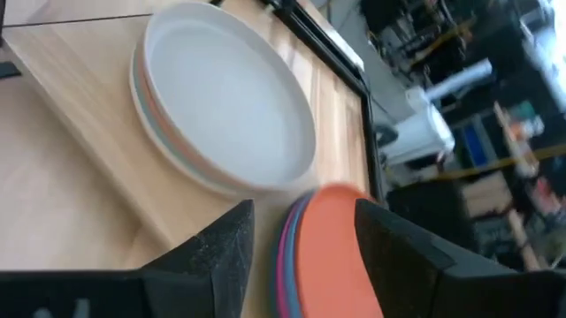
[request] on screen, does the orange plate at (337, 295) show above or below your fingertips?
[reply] The orange plate at (337, 295) appears below the fingertips in the photo.
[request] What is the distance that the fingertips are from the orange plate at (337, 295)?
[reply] The orange plate at (337, 295) lies roughly 19.5cm from the fingertips.
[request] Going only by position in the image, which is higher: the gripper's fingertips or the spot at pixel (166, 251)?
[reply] The gripper's fingertips are higher in the image.
